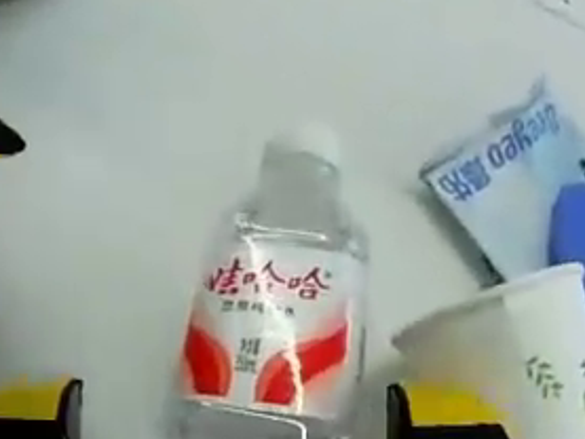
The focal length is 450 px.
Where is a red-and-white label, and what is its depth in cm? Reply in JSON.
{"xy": [277, 330], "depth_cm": 11.2}
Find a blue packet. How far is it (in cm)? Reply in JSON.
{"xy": [501, 178], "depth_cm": 18.5}
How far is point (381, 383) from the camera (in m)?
0.148
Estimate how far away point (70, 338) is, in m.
0.174
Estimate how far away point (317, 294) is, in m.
0.118
